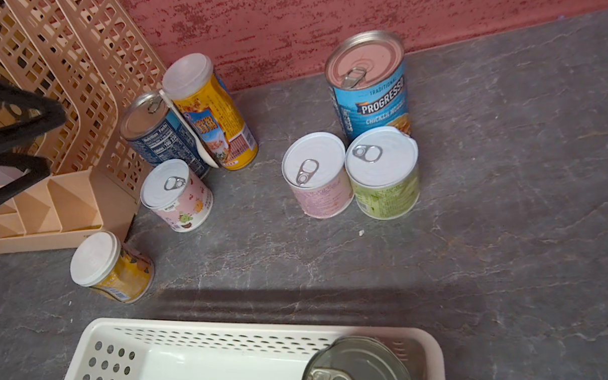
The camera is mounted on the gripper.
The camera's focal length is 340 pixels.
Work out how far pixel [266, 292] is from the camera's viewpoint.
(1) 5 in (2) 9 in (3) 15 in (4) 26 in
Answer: 3
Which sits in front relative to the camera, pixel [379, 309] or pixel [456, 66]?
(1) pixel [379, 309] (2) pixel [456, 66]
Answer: 1
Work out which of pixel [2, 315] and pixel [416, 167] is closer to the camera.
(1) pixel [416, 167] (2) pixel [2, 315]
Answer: 1
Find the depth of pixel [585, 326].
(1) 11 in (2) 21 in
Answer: 1
